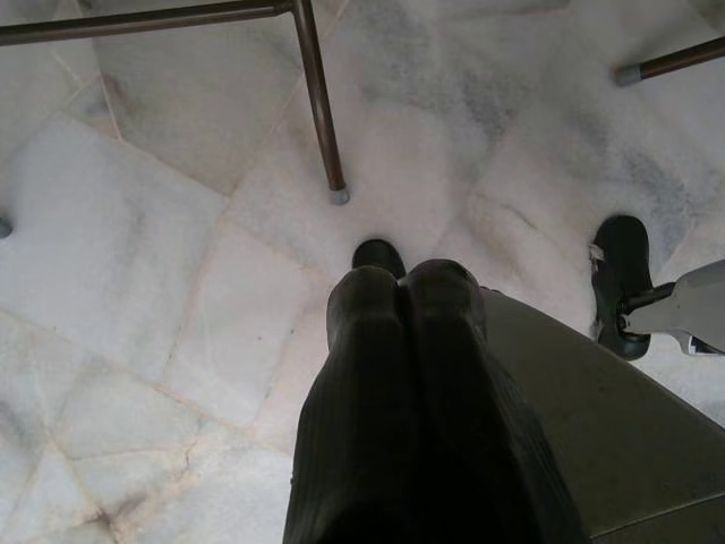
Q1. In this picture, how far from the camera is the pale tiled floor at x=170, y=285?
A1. 0.61 m

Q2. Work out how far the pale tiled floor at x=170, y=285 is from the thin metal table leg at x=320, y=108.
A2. 0.31 m

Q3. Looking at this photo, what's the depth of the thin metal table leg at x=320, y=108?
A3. 0.48 m

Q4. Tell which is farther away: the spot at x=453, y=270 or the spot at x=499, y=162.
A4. The spot at x=499, y=162

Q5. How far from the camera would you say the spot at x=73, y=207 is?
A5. 0.60 m

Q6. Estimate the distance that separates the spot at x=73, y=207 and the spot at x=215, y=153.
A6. 0.20 m

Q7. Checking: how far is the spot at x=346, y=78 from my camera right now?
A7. 0.59 m

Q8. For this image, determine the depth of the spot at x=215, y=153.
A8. 0.59 m

